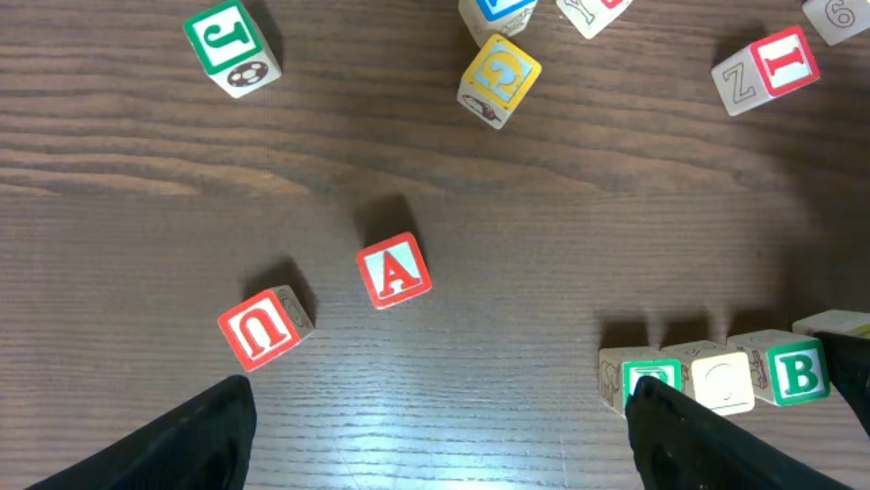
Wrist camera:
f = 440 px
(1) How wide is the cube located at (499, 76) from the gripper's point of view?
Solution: Approx. 3.0 centimeters.
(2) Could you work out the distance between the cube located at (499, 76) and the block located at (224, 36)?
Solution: Approx. 13.4 centimeters.
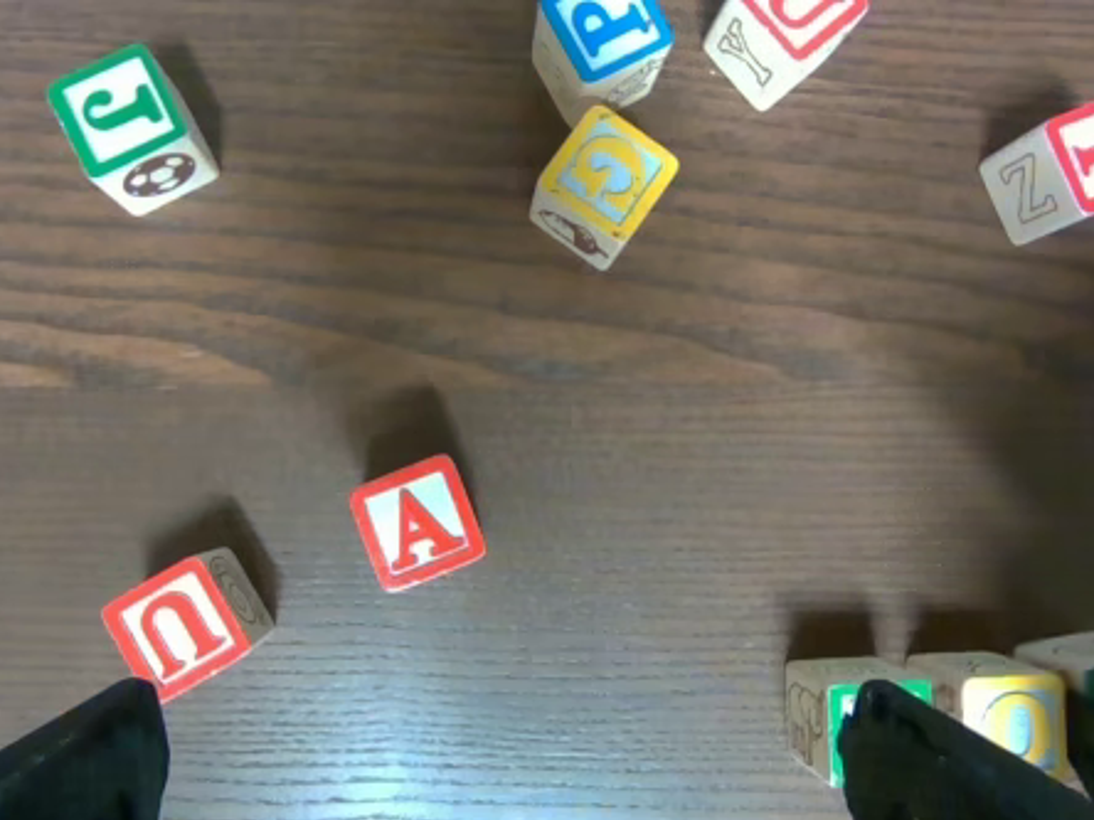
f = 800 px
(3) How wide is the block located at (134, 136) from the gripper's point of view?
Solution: Approx. 3.2 centimeters.
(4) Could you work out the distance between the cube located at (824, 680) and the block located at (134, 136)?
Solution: Approx. 24.5 centimeters.
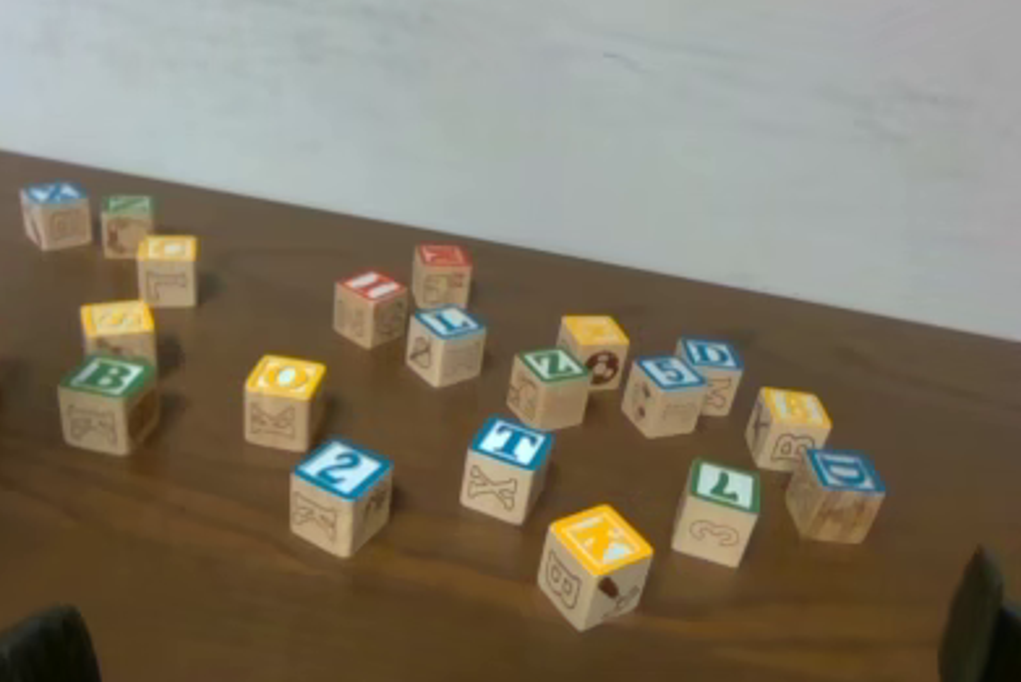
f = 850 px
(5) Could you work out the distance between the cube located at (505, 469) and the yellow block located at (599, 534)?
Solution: Approx. 5.3 centimeters.
